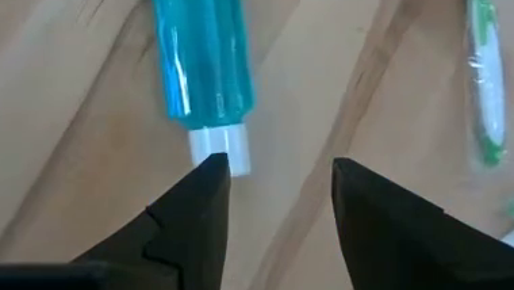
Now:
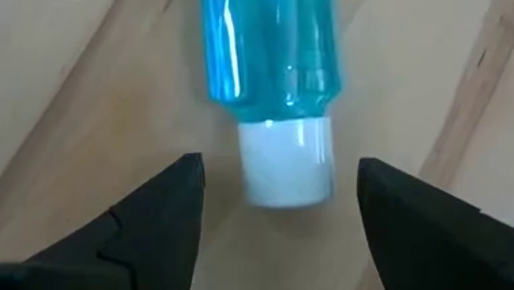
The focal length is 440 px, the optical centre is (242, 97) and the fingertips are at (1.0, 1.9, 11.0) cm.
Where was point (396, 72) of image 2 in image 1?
[298, 91]
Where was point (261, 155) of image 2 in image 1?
[203, 148]
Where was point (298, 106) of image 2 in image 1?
[225, 118]
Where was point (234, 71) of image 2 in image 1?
[183, 98]
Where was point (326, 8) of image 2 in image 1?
[242, 55]
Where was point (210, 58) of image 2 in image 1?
[167, 92]
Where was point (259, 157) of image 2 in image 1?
[201, 151]
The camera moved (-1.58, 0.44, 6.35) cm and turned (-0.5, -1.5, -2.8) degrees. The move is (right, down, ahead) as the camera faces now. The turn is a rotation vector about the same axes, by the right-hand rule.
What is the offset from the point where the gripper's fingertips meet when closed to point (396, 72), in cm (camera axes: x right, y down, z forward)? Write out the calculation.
In image 1: (298, 91)
Lens distortion: small
Corrected for the turn = (298, 91) rotated by (0.5, 1.5, 2.8) degrees = (310, 90)
Parallax in x = 310 - 396 = -86 px
Pixels from centre = 310 - 242 = 68 px
Depth = (focal length * move right - pixels from centre * move ahead) / parallax = (440 * (-1.58) - 68 * 6.35) / (-86) = (-695.2 - 431.8) / (-86) = -1127 / (-86) = 13.1 cm
Right of the camera = (x - centre x) * depth / focal length = (396 - 242) * 13.1 / 440 = 4.6 cm
Down from the camera = (y - centre y) * depth / focal length = (72 - 97) * 13.1 / 440 = -0.7 cm
From the fingertips = (right, down, depth) - fingertips = (4.6, -0.7, 13.1) - (1.0, 1.9, 11.0) = (3.6, -2.6, 2.1) cm
Between the fingers? no
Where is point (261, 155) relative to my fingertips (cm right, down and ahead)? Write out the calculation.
In image 1: (203, 148)
Lens distortion: small
Corrected for the turn = (203, 148) rotated by (0.5, 1.5, 2.8) degrees = (212, 142)
Parallax in x = 212 - 261 = -49 px
Pixels from centre = 212 - 242 = -30 px
Depth = (focal length * move right - pixels from centre * move ahead) / parallax = (440 * (-1.58) - (-30) * 6.35) / (-49) = (-695.2 - (-190.5)) / (-49) = -504.7 / (-49) = 10.3 cm
Right of the camera = (x - centre x) * depth / focal length = (261 - 242) * 10.3 / 440 = 0.4 cm
Down from the camera = (y - centre y) * depth / focal length = (155 - 97) * 10.3 / 440 = 1.4 cm
From the fingertips = (right, down, depth) - fingertips = (0.4, 1.4, 10.3) - (1.0, 1.9, 11.0) = (-0.6, -0.5, -0.7) cm
Between the fingers? yes
